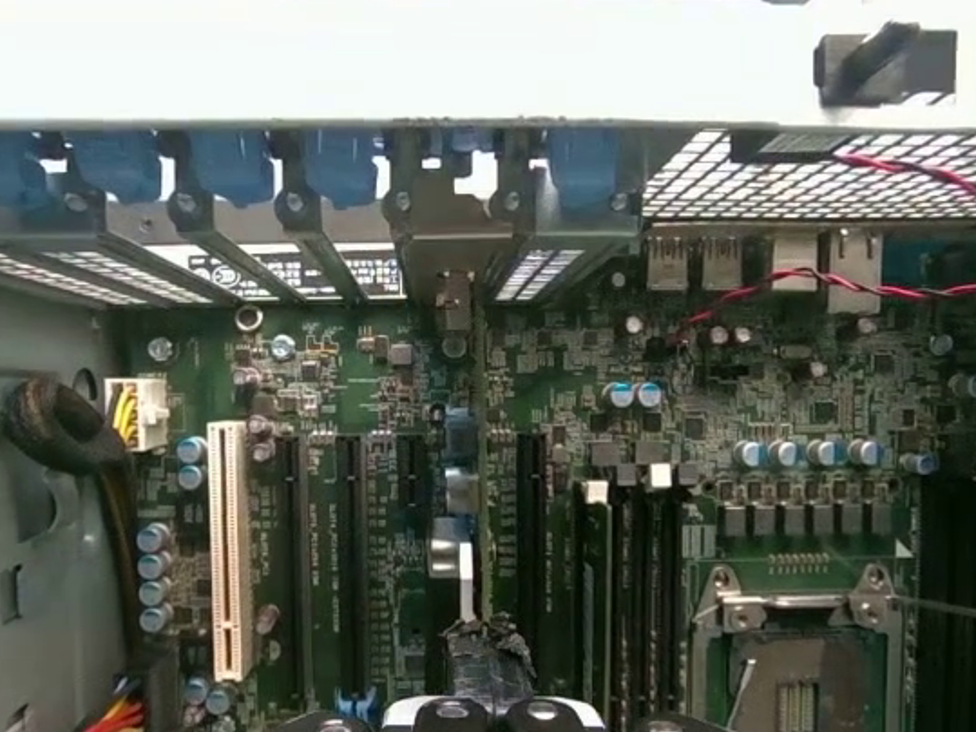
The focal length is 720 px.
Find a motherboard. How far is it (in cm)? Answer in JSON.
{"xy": [681, 499], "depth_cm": 24.2}
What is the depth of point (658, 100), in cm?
9.4
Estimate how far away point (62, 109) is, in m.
0.093
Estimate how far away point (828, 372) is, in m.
0.247
